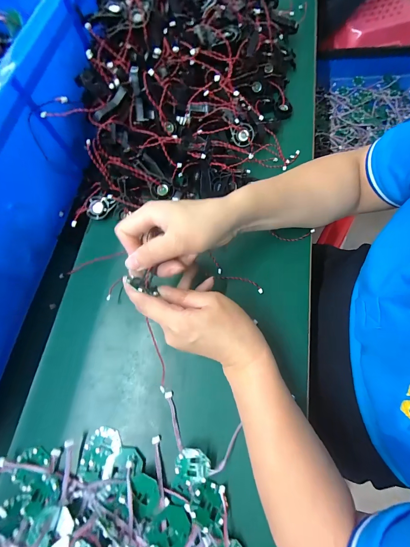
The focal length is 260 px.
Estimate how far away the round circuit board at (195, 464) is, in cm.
25.3
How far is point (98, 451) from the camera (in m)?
0.26
